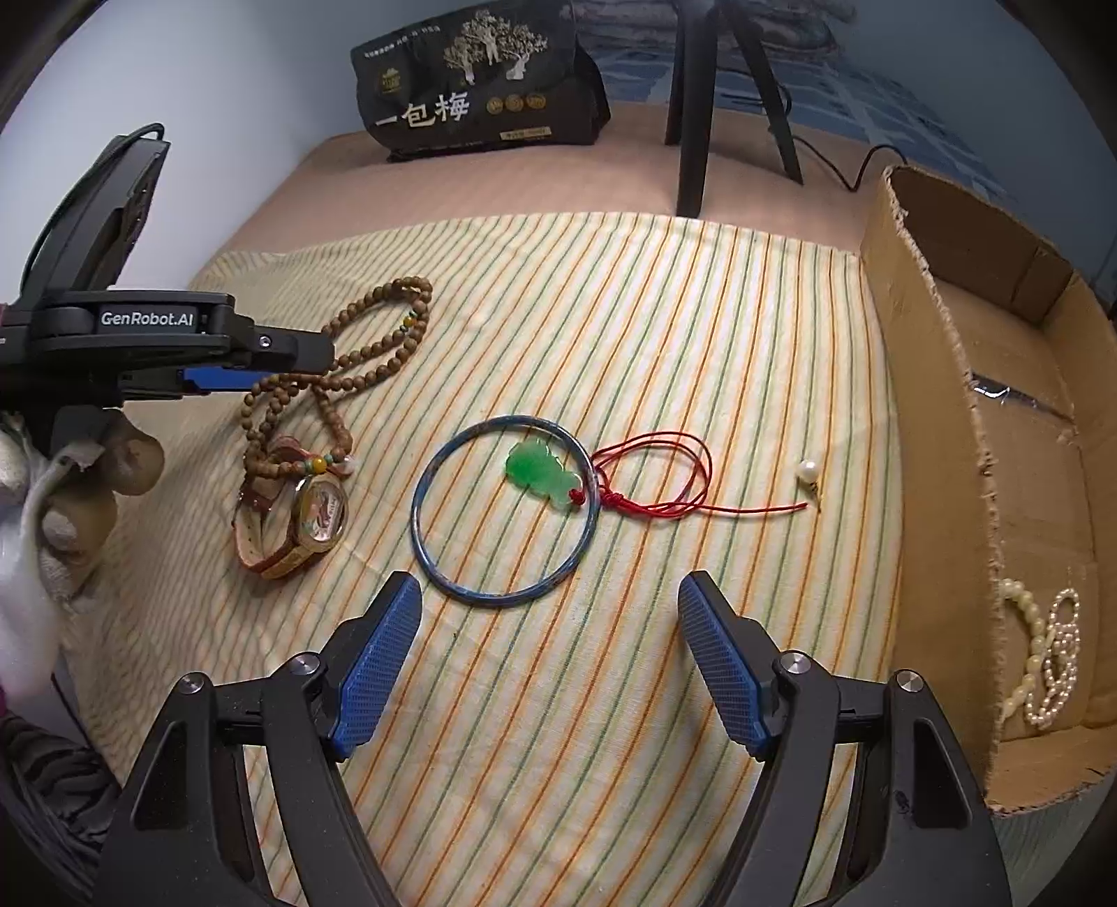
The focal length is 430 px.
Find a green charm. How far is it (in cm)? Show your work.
Location: (533, 467)
Edge pixels: (532, 493), (552, 455)
Size in the image = √((552 - 532)² + (493 - 455)²) = 43 px
True size ≈ 1.5 cm
Distance from the camera = focal length × true size / size in the image = 430 × 1.5 / 43 = 15.0 cm
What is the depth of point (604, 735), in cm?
11.2
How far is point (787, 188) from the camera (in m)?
0.225
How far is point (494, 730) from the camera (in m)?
0.118
